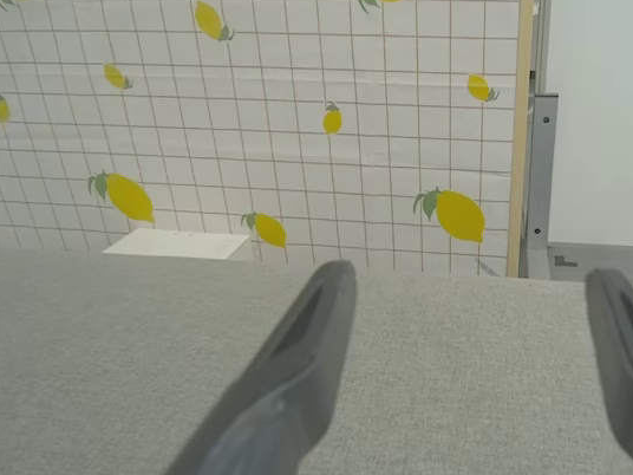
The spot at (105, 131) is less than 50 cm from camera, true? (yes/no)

No

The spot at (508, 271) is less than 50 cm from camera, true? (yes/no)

No

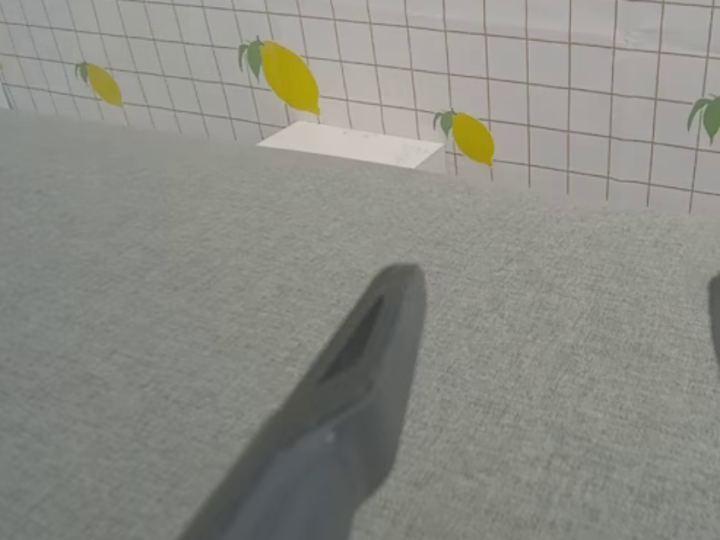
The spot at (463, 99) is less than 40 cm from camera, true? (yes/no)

No

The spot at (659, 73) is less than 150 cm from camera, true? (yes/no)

Yes

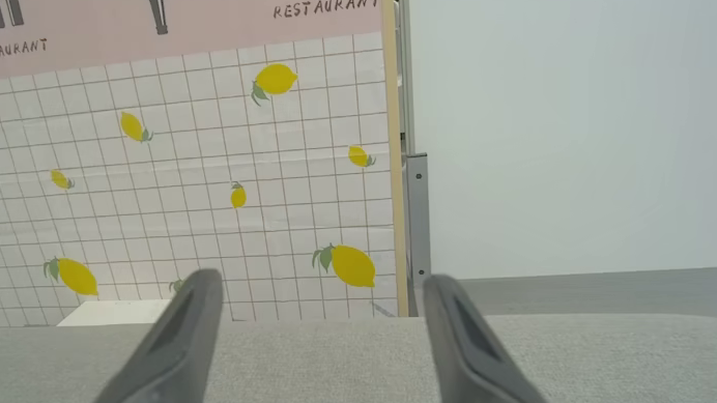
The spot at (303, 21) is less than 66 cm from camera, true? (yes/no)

No

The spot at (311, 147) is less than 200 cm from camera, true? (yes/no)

Yes

